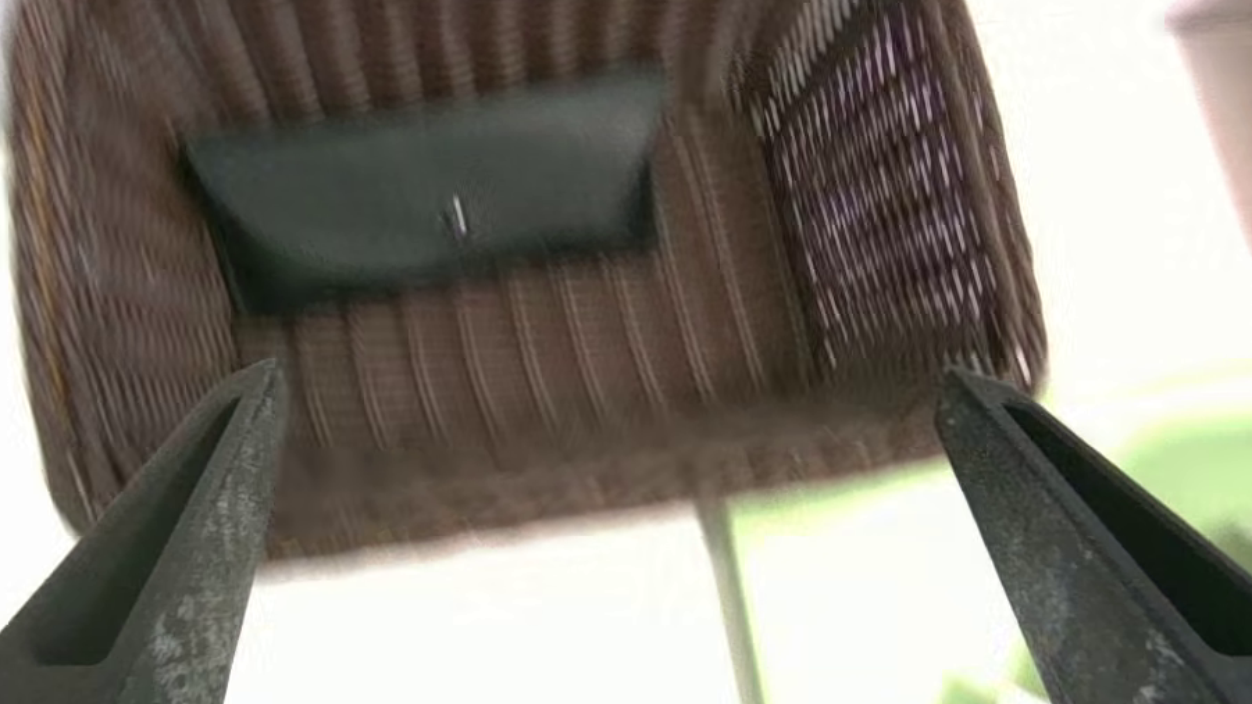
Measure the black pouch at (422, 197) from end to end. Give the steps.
True size ≈ 16.2 cm
Edges: (213, 229), (648, 164)
Apparent size = √((648 − 213)² + (229 − 164)²) = 440 px
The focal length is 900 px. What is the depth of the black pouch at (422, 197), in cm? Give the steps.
Depth = focal length × true size / apparent size = 900 × 16.2 / 440 = 33.1 cm
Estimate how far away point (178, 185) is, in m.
0.320
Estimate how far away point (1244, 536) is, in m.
0.372
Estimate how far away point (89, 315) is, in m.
0.257
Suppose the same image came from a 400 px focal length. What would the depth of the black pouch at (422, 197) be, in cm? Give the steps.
Depth = focal length × true size / apparent size = 400 × 16.2 / 440 = 14.7 cm
